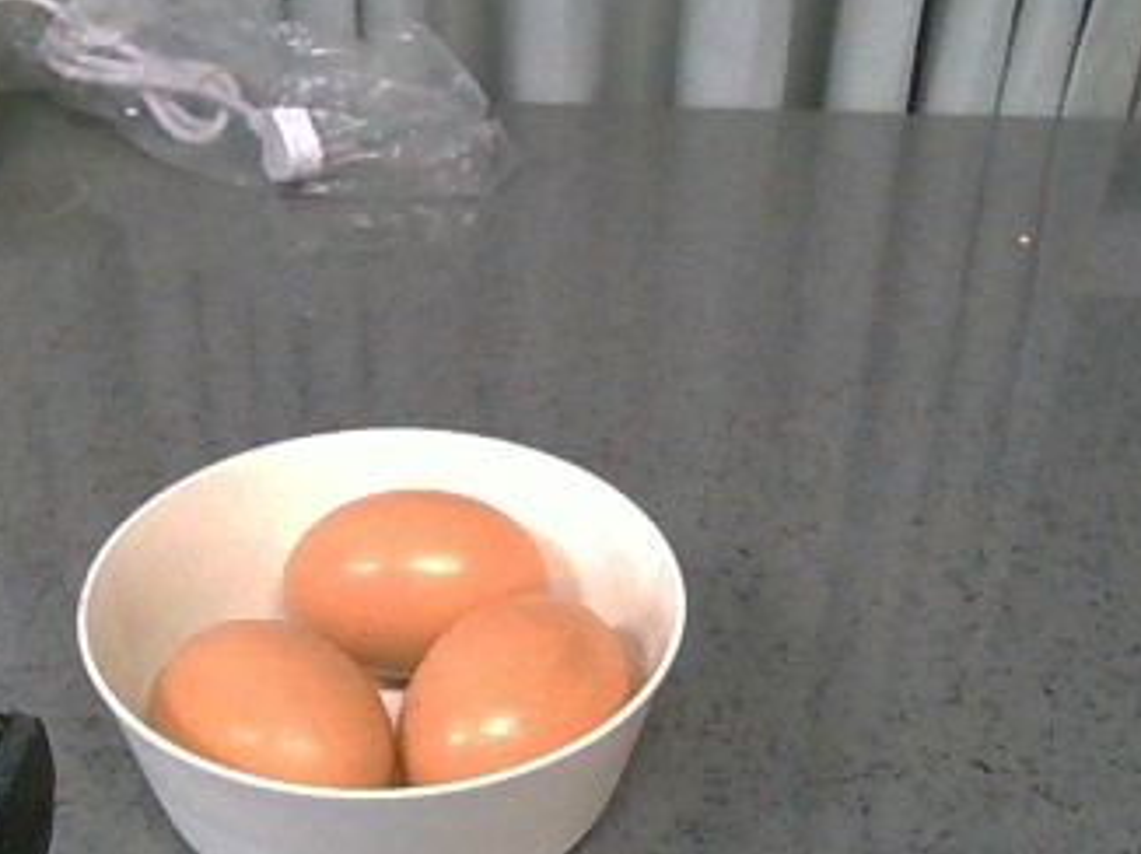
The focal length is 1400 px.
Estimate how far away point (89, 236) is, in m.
0.560
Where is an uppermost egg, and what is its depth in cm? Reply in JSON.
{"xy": [397, 561], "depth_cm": 29.5}
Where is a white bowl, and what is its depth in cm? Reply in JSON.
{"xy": [194, 558], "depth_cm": 30.1}
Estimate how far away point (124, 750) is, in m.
0.301
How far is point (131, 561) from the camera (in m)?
0.285
